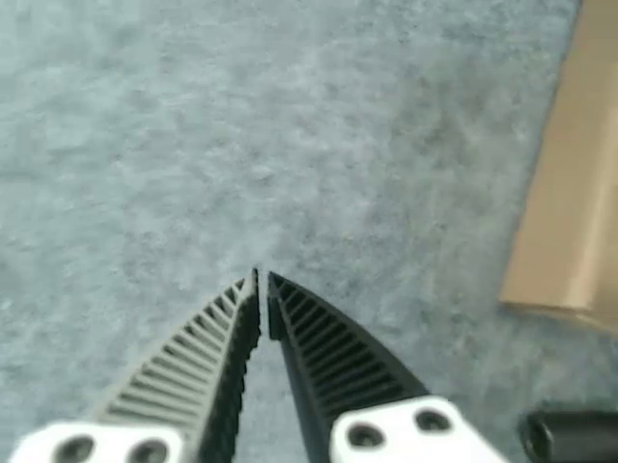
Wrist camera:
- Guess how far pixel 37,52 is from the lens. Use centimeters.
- 15.3 centimeters.
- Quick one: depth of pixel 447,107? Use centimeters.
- 16.1 centimeters.
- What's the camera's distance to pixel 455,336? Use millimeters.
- 156 millimeters.
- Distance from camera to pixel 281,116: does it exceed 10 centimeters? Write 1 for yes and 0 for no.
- 1
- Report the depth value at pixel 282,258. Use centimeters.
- 15.4 centimeters.
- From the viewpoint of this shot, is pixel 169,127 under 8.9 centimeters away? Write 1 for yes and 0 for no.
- 0
